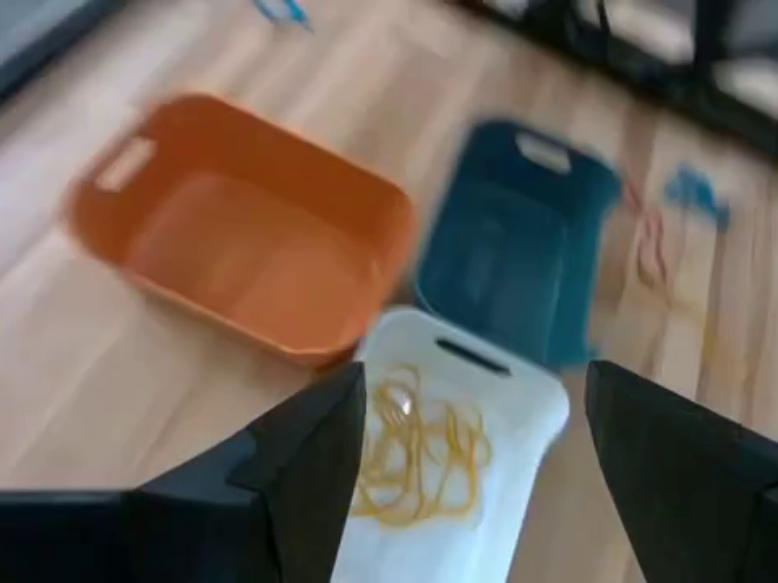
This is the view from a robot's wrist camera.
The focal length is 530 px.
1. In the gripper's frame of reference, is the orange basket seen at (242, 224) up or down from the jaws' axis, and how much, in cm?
3.5 cm down
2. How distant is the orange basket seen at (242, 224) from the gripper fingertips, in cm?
36.7 cm
